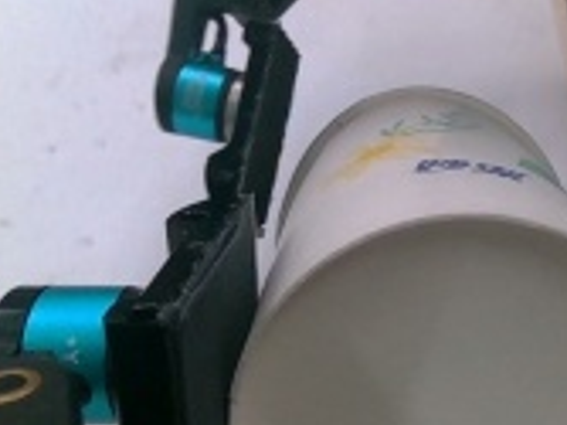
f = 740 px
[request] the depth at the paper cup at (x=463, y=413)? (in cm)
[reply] I'd say 8.2 centimetres.
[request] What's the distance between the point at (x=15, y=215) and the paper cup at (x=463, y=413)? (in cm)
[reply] Best guess: 23.7 centimetres.
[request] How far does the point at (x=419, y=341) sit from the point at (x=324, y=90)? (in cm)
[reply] It's about 27.4 centimetres.
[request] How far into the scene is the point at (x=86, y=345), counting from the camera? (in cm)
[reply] Somewhere near 8.5 centimetres.
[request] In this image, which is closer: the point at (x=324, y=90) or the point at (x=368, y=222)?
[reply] It looks like the point at (x=368, y=222) is nearer.
